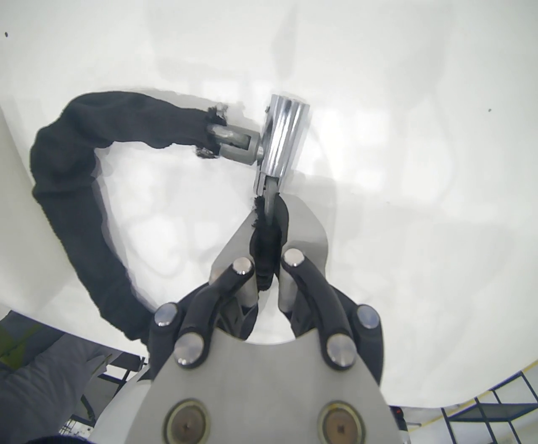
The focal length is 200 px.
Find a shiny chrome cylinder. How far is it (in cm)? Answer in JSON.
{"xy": [286, 114], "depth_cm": 8.6}
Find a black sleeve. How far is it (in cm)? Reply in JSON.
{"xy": [98, 119], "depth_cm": 8.5}
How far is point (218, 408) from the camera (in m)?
0.047
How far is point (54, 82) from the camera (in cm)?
10.0
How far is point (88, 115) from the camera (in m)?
0.085
